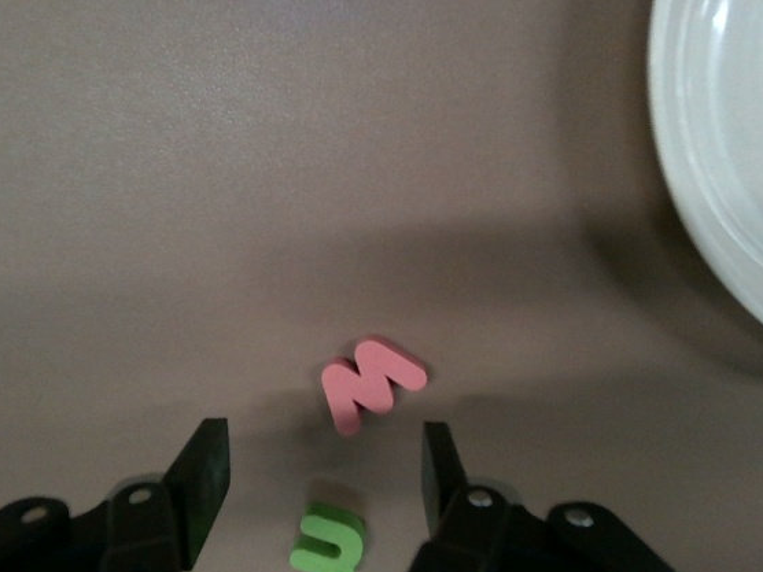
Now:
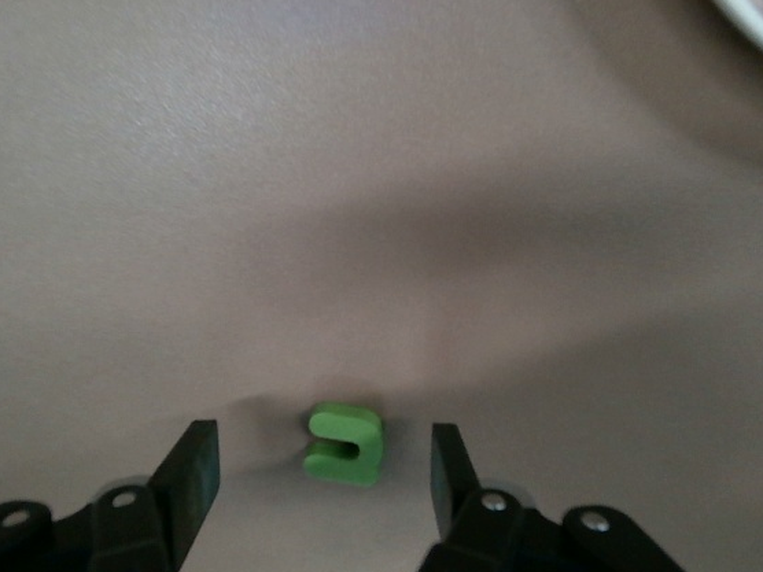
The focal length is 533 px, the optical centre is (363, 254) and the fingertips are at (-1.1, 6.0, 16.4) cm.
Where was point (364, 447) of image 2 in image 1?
[345, 548]
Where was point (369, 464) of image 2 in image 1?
[350, 565]
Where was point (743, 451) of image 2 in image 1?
out of view
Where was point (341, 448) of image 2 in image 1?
[324, 546]
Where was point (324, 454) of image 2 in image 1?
[308, 550]
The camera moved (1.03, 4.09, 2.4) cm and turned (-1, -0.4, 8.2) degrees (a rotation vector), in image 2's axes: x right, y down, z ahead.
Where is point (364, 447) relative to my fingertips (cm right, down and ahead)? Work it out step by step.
Match in image 1: (345, 548)
Lens distortion: small
Without the rotation = (345, 548) rotated by (1, 0.4, -8.2) degrees = (390, 535)
Disparity in y = 535 − 447 = 88 px
Pixels from centre = 535 − 254 = 281 px
Depth = (focal length × move down − pixels from centre × move ahead) ÷ disparity = (533 × 4.09 − 281 × 2.4) ÷ 88 = (2179.97 − 674.4) ÷ 88 = 1505.57 ÷ 88 = 17.1 cm
Right of the camera = (x − centre x) × depth ÷ focal length = (364 − 363) × 17.1 ÷ 533 = 0.0 cm
Down from the camera = (y − centre y) × depth ÷ focal length = (447 − 254) × 17.1 ÷ 533 = 6.2 cm
From the fingertips = (right, down, depth) − fingertips = (0.0, 6.2, 17.1) − (-1.1, 6.0, 16.4) = (1.1, 0.2, 0.7) cm
Would the fingertips close on that exact spot? maybe
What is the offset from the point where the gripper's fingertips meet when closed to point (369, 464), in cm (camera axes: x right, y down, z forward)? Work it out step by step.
Match in image 1: (350, 565)
Lens distortion: small
Without the rotation = (350, 565) rotated by (1, 0.4, -8.2) degrees = (397, 551)
Disparity in y = 551 − 464 = 87 px
Pixels from centre = 551 − 254 = 297 px
Depth = (focal length × move down − pixels from centre × move ahead) ÷ disparity = (533 × 4.09 − 297 × 2.4) ÷ 87 = (2179.97 − 712.8) ÷ 87 = 1467.17 ÷ 87 = 16.9 cm
Right of the camera = (x − centre x) × depth ÷ focal length = (369 − 363) × 16.9 ÷ 533 = 0.2 cm
Down from the camera = (y − centre y) × depth ÷ focal length = (464 − 254) × 16.9 ÷ 533 = 6.7 cm
From the fingertips = (right, down, depth) − fingertips = (0.2, 6.7, 16.9) − (-1.1, 6.0, 16.4) = (1.3, 0.7, 0.5) cm
Would the fingertips close on that exact spot? yes
